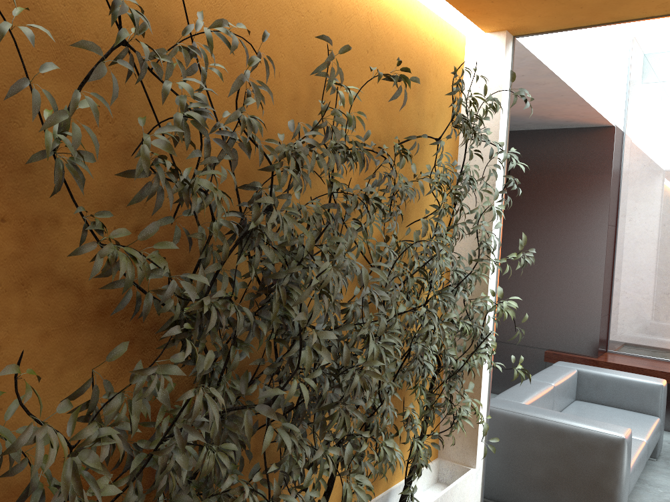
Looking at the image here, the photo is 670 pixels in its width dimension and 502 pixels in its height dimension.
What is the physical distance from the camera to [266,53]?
7.19 ft

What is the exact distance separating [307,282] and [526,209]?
17.1 ft

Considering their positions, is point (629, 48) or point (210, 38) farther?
point (629, 48)

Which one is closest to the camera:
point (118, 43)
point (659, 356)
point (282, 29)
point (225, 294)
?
point (118, 43)

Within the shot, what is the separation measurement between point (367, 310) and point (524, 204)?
5051mm

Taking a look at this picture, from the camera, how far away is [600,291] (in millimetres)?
6115

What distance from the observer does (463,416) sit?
3061 millimetres

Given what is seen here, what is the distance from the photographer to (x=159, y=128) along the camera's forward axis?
1.42 meters

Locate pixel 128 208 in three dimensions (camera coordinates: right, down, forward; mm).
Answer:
(-613, -126, 1762)

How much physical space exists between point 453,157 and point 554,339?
11.8ft

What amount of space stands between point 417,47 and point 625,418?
138 inches

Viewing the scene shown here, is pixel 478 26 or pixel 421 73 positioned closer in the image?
pixel 421 73

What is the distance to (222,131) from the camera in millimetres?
1712

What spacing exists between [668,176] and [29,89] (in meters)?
6.33

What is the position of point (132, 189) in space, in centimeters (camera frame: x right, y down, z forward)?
(-60, -18, 177)

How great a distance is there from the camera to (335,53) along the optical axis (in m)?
2.53

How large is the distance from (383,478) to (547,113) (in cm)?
398

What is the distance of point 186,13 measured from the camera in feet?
5.77

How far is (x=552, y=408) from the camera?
4660 mm

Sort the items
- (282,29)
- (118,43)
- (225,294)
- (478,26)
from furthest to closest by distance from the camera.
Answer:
(478,26)
(282,29)
(225,294)
(118,43)

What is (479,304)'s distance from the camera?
3274 millimetres

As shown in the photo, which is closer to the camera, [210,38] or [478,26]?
[210,38]

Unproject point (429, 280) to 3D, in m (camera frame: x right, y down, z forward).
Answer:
(0.45, 0.14, 2.83)
